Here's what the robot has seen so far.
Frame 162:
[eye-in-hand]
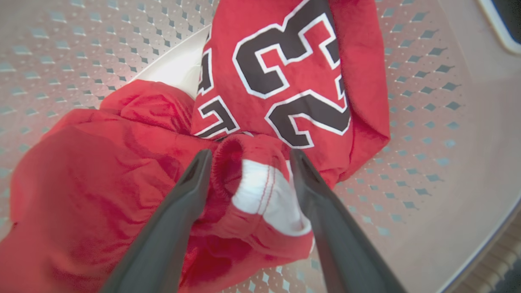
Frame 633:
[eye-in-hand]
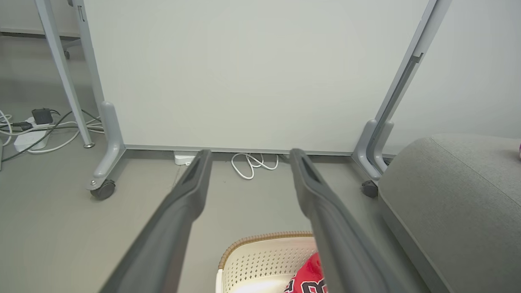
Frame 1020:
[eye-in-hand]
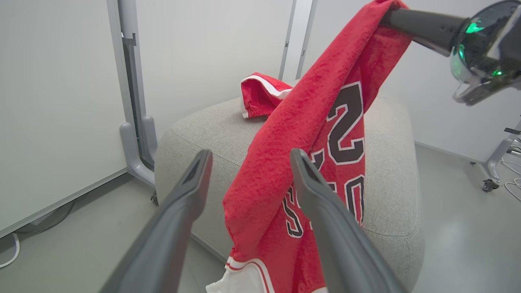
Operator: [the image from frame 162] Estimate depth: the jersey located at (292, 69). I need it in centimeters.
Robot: 12.6 cm.
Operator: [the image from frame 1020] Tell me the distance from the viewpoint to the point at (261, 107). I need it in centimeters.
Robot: 45.2 cm.
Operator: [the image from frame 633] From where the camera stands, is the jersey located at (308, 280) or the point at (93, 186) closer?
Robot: The jersey located at (308, 280).
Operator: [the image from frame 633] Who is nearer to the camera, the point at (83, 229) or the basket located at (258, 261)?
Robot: The basket located at (258, 261).
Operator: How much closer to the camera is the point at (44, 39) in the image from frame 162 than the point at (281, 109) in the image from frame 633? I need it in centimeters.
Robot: 63.0 cm.
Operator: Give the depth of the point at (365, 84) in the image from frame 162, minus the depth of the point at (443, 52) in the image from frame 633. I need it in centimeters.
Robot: -53.0 cm.
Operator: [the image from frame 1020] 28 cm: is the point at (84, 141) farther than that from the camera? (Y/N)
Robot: Y.
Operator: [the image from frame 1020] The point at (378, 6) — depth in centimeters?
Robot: 16.6 cm.
